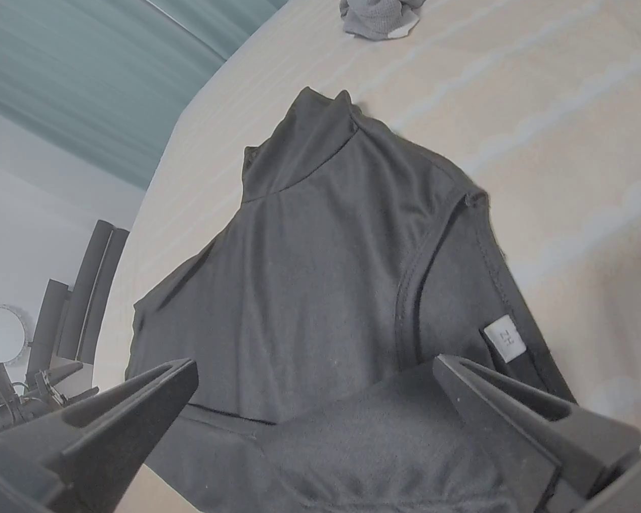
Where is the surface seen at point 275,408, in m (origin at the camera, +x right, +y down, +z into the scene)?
(-0.033, 0.115, 0.184)

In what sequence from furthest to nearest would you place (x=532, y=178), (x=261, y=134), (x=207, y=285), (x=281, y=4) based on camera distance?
(x=281, y=4) → (x=261, y=134) → (x=207, y=285) → (x=532, y=178)

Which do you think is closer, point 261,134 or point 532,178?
point 532,178

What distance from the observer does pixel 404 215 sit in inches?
6.77

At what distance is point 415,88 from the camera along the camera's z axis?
20.1 cm

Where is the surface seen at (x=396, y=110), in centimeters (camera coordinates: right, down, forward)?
(6.9, -12.9, 20.8)

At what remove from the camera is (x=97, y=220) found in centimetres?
184.6

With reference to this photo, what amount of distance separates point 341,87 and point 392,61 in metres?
0.07

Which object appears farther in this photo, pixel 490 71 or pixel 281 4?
pixel 281 4

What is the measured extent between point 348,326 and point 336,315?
0.50 inches

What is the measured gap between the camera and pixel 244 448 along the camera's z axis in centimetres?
18.6

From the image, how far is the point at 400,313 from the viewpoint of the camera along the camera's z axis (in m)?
0.15

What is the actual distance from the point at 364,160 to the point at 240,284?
0.555 ft

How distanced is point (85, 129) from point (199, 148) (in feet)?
6.34

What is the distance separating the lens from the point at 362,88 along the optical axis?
248 mm

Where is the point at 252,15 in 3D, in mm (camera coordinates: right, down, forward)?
(-352, -1258, 1019)

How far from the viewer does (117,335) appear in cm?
55.6

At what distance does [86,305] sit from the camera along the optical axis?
1615 millimetres

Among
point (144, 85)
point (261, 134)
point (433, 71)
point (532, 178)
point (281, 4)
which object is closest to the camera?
point (532, 178)

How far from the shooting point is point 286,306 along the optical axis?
212mm

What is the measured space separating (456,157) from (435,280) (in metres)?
0.09

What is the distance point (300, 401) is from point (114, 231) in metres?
2.52

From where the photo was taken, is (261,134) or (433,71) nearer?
(433,71)
